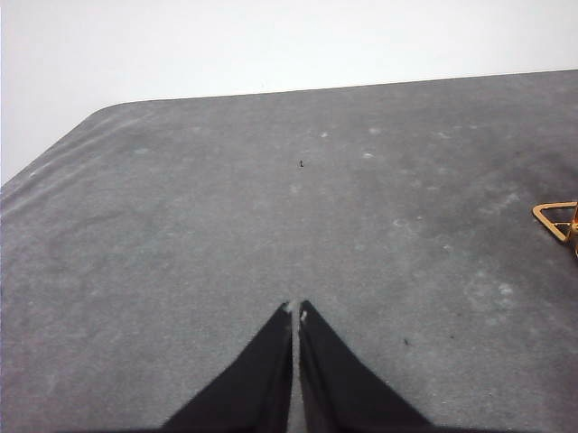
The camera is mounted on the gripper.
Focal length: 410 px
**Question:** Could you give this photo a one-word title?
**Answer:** Emptiness

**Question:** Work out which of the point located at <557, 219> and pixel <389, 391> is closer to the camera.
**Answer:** pixel <389, 391>

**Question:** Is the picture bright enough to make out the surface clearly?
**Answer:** Yes, the light is bright enough to see the surface's speckles and marks.

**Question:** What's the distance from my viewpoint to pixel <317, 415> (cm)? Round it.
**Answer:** roughly 9 cm

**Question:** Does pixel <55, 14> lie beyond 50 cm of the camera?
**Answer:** yep

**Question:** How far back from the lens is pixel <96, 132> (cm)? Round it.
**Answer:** roughly 61 cm

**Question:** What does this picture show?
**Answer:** A mostly bare, dark grey surface with a pale background behind it, dark gripper fingers at the bottom edge and part of an orange-yellow object at the right.

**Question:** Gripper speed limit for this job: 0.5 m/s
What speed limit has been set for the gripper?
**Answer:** 0.5 m/s

